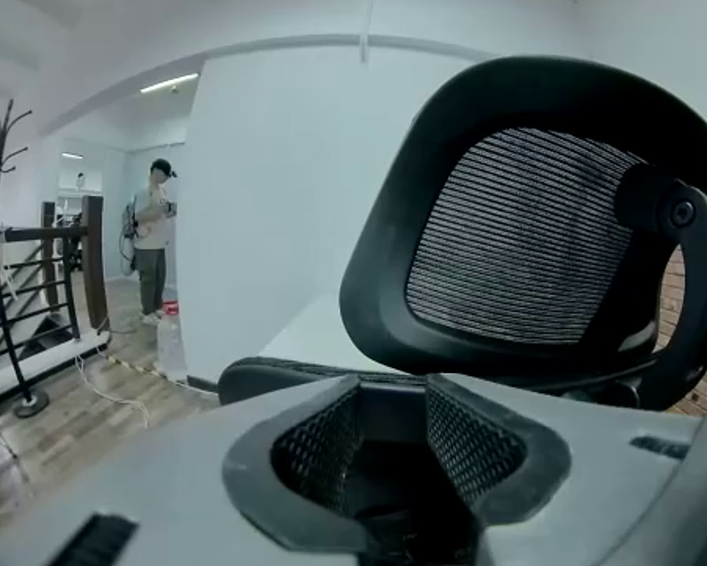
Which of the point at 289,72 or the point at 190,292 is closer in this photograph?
the point at 289,72

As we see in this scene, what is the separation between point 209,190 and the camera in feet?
3.963

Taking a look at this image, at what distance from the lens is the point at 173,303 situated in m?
1.430

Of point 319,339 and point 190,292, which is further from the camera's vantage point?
point 190,292

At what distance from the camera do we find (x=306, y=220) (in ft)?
3.842

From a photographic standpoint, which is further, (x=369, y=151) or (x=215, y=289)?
(x=215, y=289)

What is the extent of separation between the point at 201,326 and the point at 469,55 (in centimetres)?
222.8

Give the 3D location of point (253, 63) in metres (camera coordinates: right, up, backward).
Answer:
(-0.637, 1.236, -1.020)

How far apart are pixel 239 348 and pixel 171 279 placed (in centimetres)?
62.5

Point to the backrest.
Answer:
[549,239]

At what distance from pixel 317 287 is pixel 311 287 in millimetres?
34

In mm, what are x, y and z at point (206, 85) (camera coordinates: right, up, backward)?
(-955, 1161, -1080)

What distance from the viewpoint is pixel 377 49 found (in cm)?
92.2

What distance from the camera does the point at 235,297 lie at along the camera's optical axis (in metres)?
1.313

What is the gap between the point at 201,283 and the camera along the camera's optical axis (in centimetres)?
132.9

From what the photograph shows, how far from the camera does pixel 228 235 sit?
1245 millimetres

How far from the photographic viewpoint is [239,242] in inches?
48.95

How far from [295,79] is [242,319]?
1.359 m
